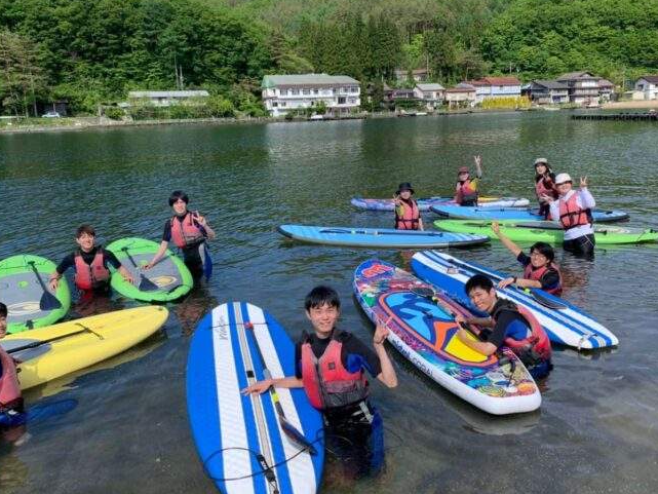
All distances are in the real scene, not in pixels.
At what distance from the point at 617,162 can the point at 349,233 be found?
23.1 m

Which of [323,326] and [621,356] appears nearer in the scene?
[323,326]

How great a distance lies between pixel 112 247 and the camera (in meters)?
12.7

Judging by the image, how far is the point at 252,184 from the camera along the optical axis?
27.8 m

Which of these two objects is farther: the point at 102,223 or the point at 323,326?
the point at 102,223

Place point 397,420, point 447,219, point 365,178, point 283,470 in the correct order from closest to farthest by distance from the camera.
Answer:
point 283,470, point 397,420, point 447,219, point 365,178

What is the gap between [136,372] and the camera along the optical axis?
822 centimetres

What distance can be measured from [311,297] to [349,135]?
57.7 m

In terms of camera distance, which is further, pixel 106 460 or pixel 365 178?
pixel 365 178

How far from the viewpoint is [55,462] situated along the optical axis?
6.04 metres

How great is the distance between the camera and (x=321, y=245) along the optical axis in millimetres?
15168

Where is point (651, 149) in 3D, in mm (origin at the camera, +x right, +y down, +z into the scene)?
(22292, -6768, 35672)

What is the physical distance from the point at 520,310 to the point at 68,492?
5958 mm

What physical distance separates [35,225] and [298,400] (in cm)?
1668

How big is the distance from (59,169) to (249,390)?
111ft

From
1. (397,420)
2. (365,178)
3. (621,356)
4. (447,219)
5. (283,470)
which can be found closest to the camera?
(283,470)

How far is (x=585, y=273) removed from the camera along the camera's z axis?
40.0ft

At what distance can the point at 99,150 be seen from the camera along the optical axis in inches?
1865

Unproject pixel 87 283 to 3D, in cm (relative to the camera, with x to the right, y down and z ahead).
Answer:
(-526, 80, 1107)

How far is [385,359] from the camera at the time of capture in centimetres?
509

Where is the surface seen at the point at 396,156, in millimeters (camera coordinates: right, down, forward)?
(5149, -6891, 38838)

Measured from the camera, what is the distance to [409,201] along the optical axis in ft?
49.5

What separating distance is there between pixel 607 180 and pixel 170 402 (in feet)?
81.7
